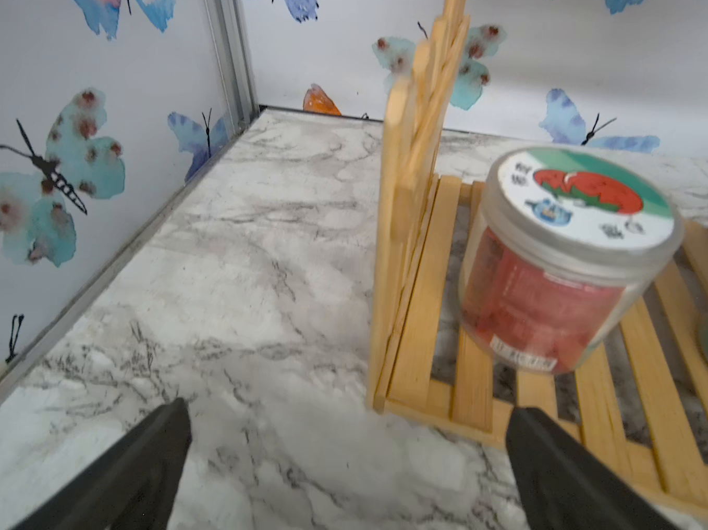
**How far does the jar near column 576, row 231 lie from the point of view of this shot?**
roughly 0.143 m

**in my own camera frame should I move up or down so I'm pointing straight at the jar near column 576, row 231**
up

